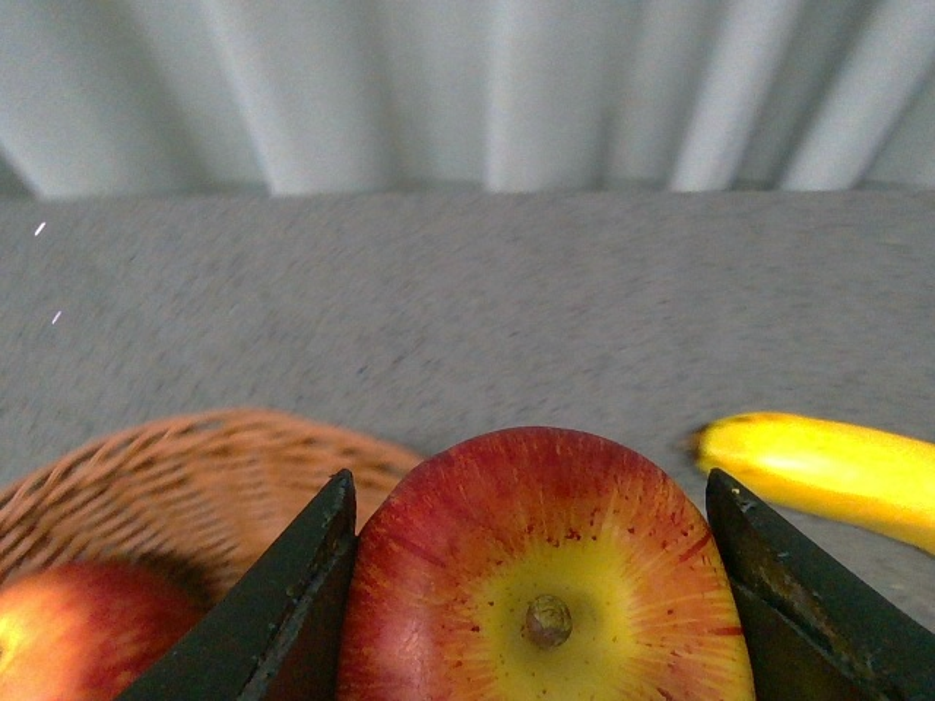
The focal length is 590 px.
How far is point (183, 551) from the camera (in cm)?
21.7
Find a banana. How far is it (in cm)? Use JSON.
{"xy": [849, 473], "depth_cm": 22.5}
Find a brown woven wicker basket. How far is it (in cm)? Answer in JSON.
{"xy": [186, 495], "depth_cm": 20.8}
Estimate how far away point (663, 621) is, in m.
0.078
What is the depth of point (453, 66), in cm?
31.9
